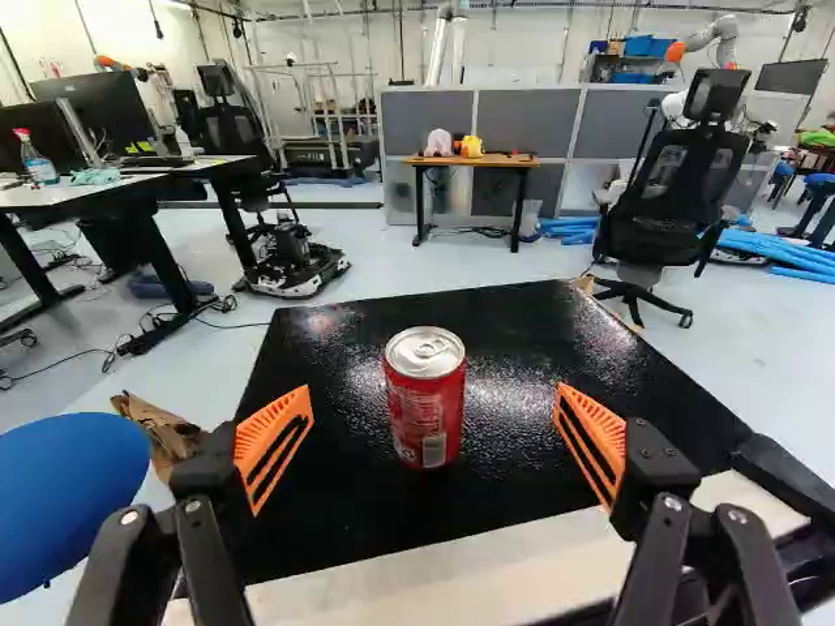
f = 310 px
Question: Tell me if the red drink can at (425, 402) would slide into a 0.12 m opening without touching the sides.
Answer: yes

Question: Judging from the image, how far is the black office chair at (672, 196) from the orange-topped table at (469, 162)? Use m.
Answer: 1.36

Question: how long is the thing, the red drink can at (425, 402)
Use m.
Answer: 0.11

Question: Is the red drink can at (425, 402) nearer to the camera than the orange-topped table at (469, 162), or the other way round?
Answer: red drink can

